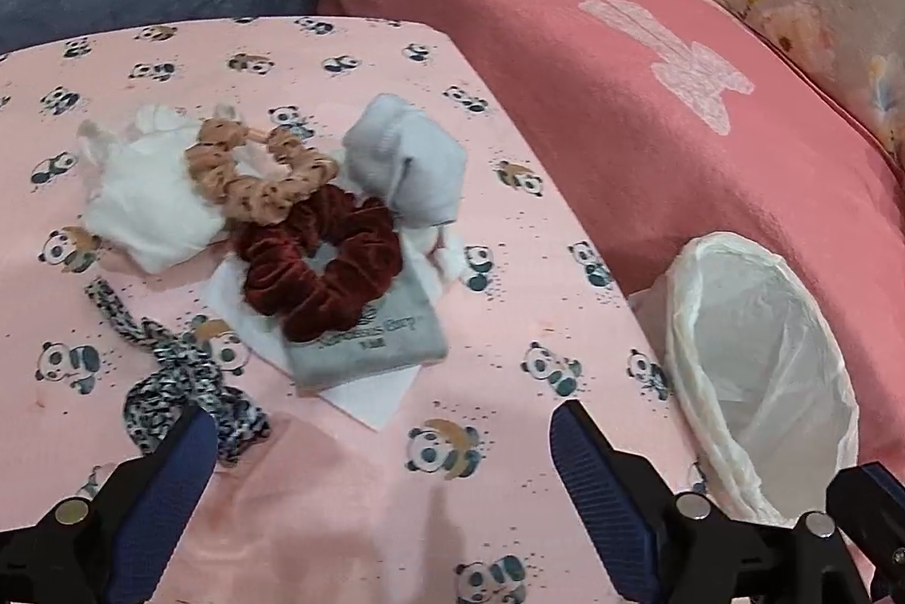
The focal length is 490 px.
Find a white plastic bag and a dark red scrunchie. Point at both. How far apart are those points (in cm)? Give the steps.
White plastic bag: pixel (757, 370), depth ≈ 37.7 cm
Dark red scrunchie: pixel (313, 302), depth ≈ 19.7 cm
Offset across the image ≈ 40.4 cm
Depth offset = 37.7 − 19.7 = 18.0 cm
Straight-line distance = √(offset across the image² + depth offset²) = √(40.4² + 18.0²) = 44.2 cm
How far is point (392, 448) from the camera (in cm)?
20.8
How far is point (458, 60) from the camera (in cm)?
40.5
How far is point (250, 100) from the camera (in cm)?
31.1
